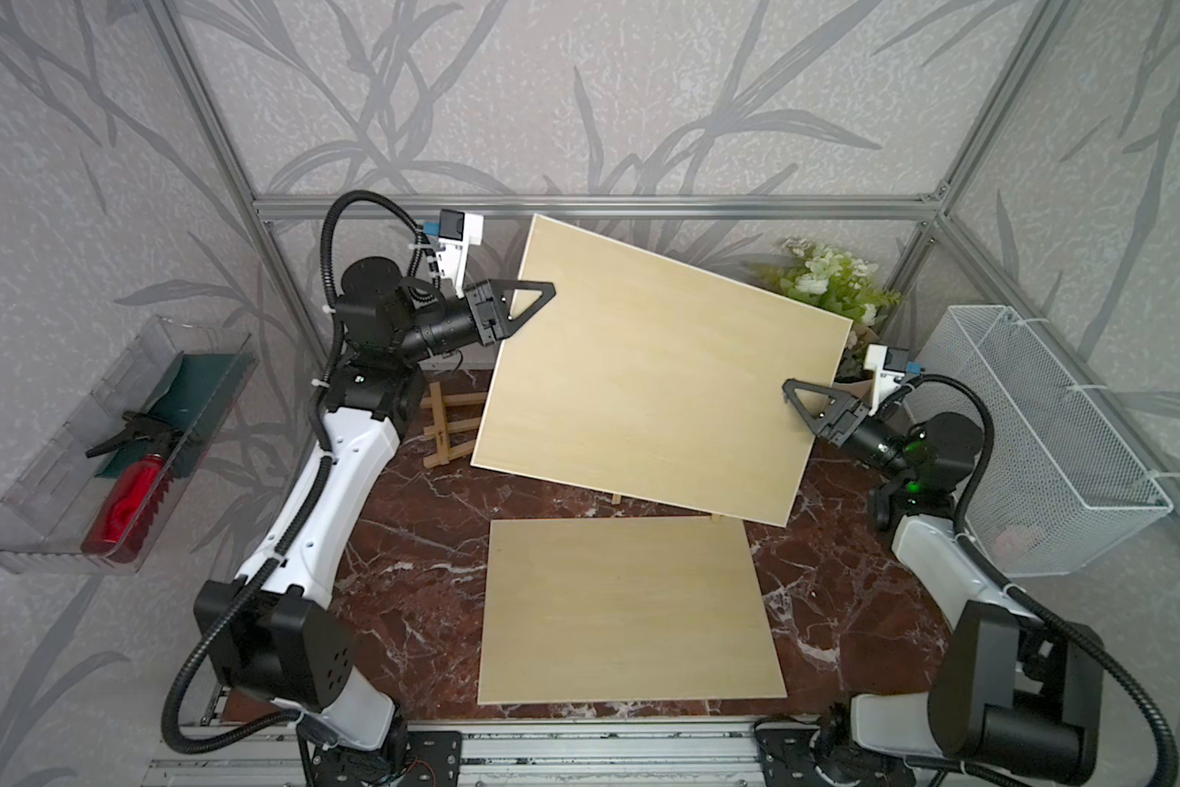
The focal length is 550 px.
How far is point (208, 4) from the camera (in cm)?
74.8
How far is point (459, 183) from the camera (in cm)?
95.3
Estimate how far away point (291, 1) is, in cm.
75.0
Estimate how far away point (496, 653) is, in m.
0.844
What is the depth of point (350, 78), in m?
0.825
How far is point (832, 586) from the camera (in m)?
0.914
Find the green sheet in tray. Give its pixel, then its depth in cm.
(202, 397), 68.7 cm
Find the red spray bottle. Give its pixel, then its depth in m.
(119, 524), 0.570 m
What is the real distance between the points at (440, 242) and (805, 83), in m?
0.642
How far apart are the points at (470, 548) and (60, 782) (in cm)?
55.5
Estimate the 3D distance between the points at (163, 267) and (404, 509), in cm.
52.0
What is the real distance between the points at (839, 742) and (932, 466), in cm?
35.5
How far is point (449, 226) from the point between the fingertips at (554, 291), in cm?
13.4
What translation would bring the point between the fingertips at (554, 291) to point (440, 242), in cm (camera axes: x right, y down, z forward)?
-12.0, -4.1, -4.8
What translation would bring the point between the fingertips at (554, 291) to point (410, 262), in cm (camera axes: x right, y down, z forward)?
-15.4, -2.3, -4.0
